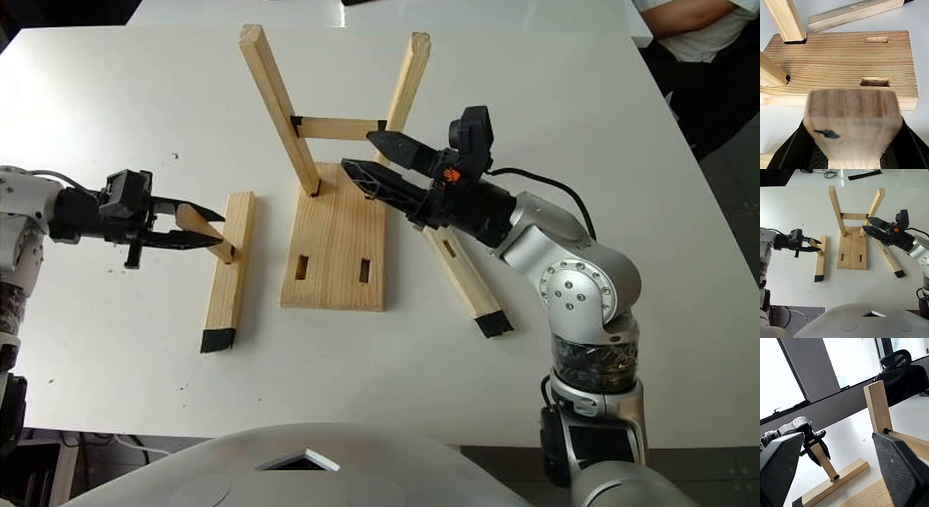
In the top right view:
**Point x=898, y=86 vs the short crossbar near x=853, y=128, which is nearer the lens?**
the short crossbar near x=853, y=128

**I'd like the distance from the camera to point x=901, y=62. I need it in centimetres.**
18.5 centimetres

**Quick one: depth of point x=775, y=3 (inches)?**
8.0 inches

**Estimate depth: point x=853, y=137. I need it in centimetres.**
5.8 centimetres

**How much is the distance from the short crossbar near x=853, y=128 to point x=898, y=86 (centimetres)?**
12.4 centimetres

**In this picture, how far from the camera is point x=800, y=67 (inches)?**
7.9 inches

